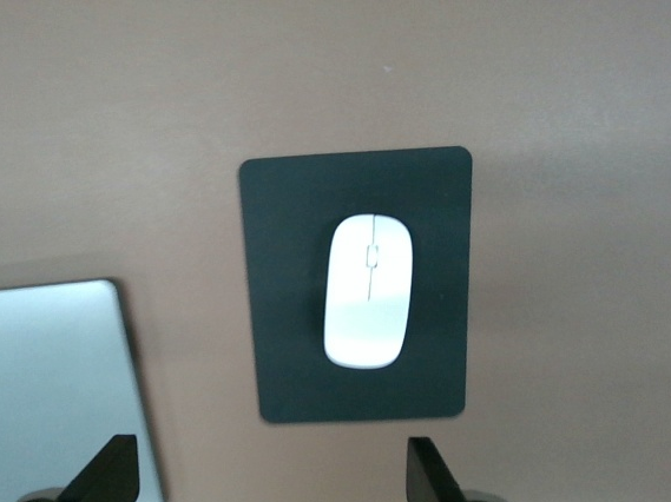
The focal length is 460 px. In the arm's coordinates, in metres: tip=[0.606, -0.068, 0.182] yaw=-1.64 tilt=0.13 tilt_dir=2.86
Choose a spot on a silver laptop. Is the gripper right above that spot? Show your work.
Silver laptop: at (28, 382)
Spot straight below the gripper: (294, 317)
Error right in the picture ≈ -0.209 m
Error up in the picture ≈ -0.050 m
Picture right, in the arm's axes = (cos(yaw), sin(yaw)) = (cos(-1.64), sin(-1.64)) = (-0.069, -0.998)
Picture up, in the arm's axes = (-sin(yaw), cos(yaw)) = (0.998, -0.069)
Move = error right × picture right + error up × picture up = -0.209 × (-0.069, -0.998) + (-0.050) × (0.998, -0.069) = (-0.035, 0.212) m
New position = tip + move = (0.606, -0.068) + (-0.035, 0.212) = (0.571, 0.144) m
Length of the move = √((-0.035)² + 0.212²) = 0.215 m
Lined up (within 0.02 m)? 0.215 ≥ 0.02, so no
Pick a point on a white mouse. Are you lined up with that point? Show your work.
White mouse: at (369, 282)
Spot straight below the gripper: (294, 317)
Error right in the picture ≈ 0.054 m
Error up in the picture ≈ 0.032 m
Picture right, in the arm's axes = (cos(yaw), sin(yaw)) = (cos(-1.64), sin(-1.64)) = (-0.069, -0.998)
Picture up, in the arm's axes = (-sin(yaw), cos(yaw)) = (0.998, -0.069)
Move = error right × picture right + error up × picture up = 0.054 × (-0.069, -0.998) + 0.032 × (0.998, -0.069) = (0.028, -0.056) m
New position = tip + move = (0.606, -0.068) + (0.028, -0.056) = (0.634, -0.124) m
Length of the move = √(0.028² + (-0.056)²) = 0.063 m
Lined up (within 0.02 m)? 0.063 ≥ 0.02, so no
